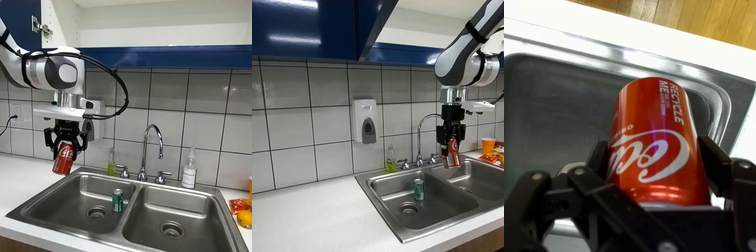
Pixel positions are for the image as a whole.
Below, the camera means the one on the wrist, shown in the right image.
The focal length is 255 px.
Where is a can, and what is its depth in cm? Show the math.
Pixel: (650, 129)
Endpoints: (609, 141), (697, 141)
Span in the image = 697 − 609 = 88 px
Physical span ≈ 5.1 cm
Distance from the camera = focal length × physical span ÷ span in the image = 255 × 5.1 ÷ 88 = 14.8 cm
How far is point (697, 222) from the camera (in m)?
0.087
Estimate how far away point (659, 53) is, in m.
0.374
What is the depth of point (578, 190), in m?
0.108
